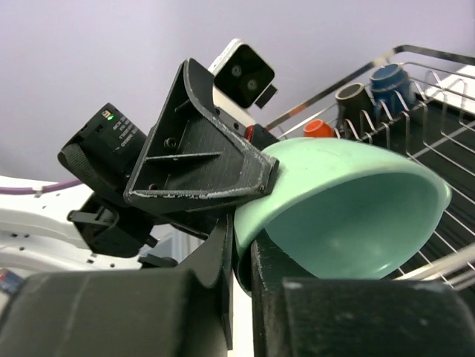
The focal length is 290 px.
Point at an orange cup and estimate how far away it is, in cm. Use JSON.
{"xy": [317, 128], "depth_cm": 52.9}
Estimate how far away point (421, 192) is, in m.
0.13
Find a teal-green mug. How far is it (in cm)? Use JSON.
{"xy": [352, 208], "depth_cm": 15.9}
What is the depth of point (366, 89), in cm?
54.9
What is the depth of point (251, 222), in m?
0.11
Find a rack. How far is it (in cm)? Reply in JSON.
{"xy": [433, 133], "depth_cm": 45.5}
